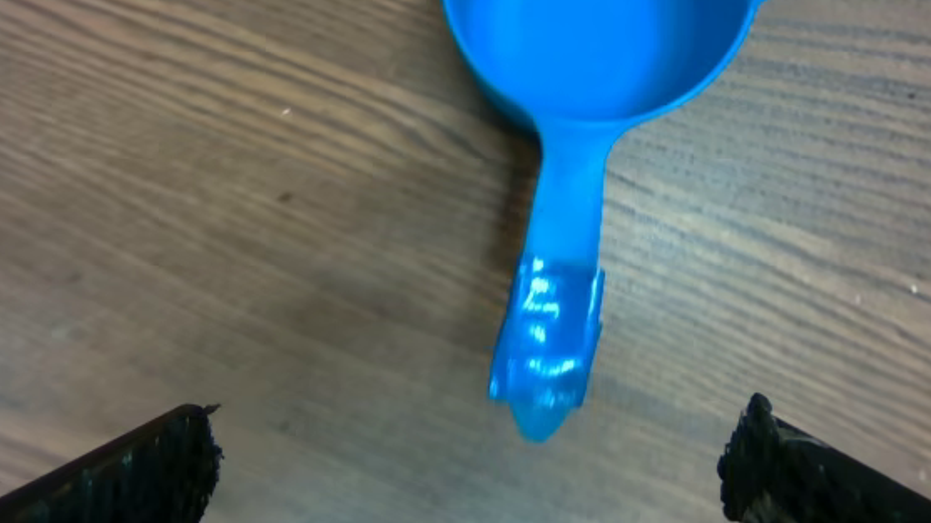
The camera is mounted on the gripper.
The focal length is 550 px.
Question: In 3D, how far are the fingertips from the small blue scoop (centimetres)? Roughly is fine.
Answer: ~15 centimeters

